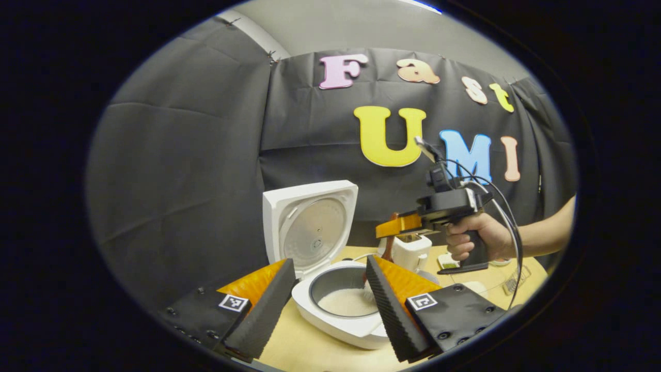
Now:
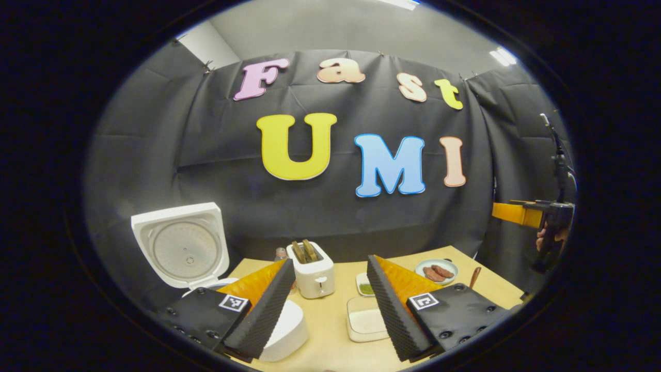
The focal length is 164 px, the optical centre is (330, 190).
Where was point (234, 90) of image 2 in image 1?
[317, 79]
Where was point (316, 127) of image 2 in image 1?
[410, 121]
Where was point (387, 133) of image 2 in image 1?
[463, 130]
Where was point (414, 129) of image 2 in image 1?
[482, 128]
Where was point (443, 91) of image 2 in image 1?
[498, 95]
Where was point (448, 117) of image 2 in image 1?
[504, 119]
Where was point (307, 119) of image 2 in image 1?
[400, 112]
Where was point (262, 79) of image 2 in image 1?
[346, 72]
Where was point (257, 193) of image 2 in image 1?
[354, 178]
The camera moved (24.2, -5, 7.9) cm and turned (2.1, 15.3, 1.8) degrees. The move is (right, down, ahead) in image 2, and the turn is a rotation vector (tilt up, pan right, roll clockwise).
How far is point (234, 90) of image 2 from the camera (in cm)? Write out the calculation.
Same point in image 1: (317, 79)
Lens distortion: too large to triangulate
Depth ≈ 62.6 cm
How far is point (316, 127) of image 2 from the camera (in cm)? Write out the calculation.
Same point in image 1: (410, 121)
Lens distortion: too large to triangulate
Depth ≈ 67.9 cm
